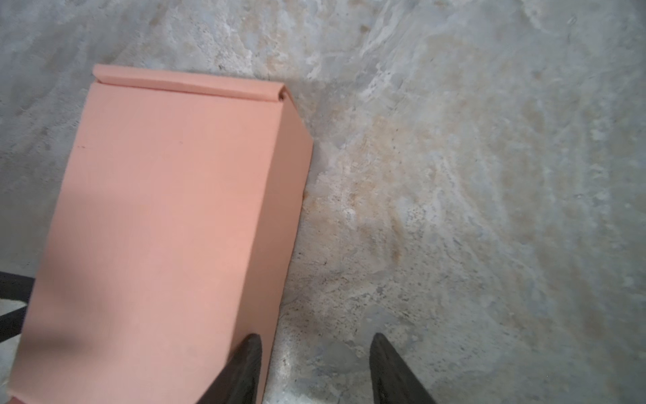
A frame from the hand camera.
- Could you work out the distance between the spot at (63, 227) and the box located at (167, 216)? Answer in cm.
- 5.8 centimeters
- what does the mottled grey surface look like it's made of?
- it looks like concrete or stone, with some brownish stains.
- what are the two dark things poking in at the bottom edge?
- they look like the tips of the gripper's fingers.
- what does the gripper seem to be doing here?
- it seems to be near a pinkish box, maybe about to grab it or having just let go, but one photo doesn't make that clear.
